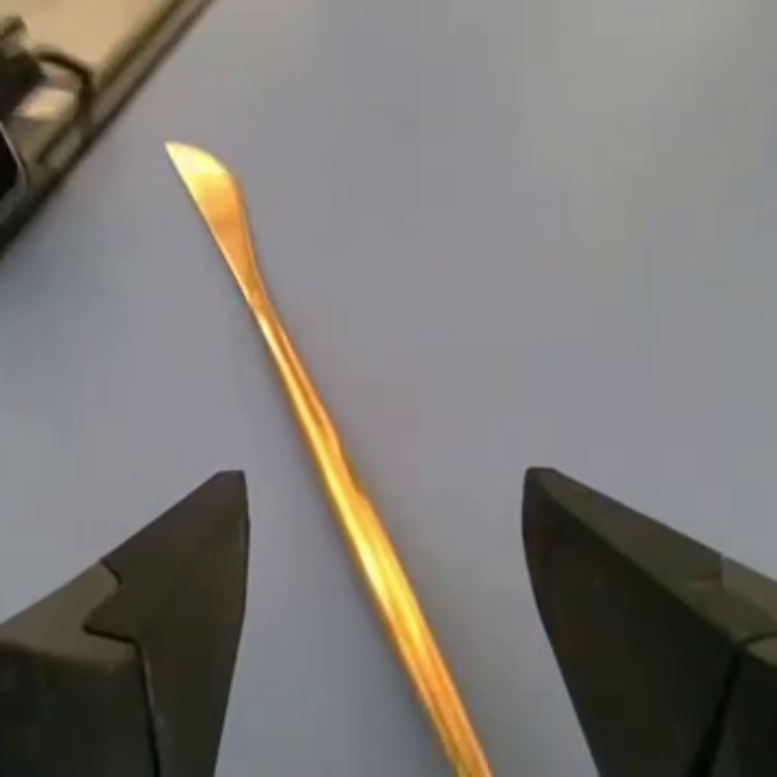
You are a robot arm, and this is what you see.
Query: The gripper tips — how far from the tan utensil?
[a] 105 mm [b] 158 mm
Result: [b] 158 mm
